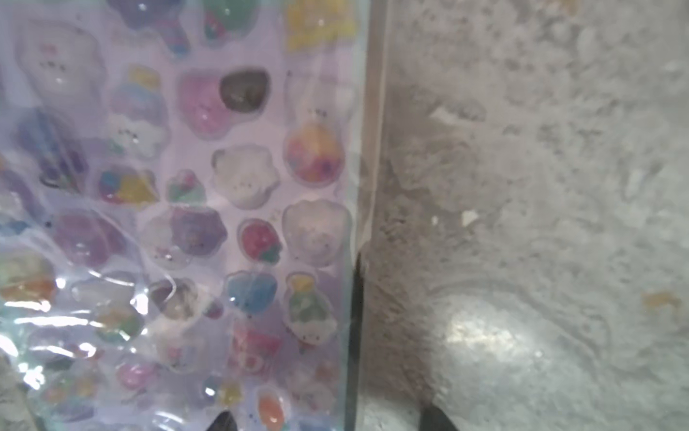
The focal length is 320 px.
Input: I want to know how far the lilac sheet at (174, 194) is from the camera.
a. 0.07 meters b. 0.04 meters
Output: a.
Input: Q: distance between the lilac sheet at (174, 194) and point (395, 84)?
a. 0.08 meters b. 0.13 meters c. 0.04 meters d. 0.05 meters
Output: d.
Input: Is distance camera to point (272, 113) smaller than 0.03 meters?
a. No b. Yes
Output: a.
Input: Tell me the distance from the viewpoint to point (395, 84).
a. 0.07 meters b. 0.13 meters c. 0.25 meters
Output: a.
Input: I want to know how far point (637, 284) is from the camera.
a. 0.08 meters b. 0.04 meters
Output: a.
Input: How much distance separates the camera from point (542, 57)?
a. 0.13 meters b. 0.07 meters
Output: b.
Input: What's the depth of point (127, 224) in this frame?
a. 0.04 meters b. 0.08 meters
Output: b.
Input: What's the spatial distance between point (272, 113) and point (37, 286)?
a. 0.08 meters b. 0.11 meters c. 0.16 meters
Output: a.
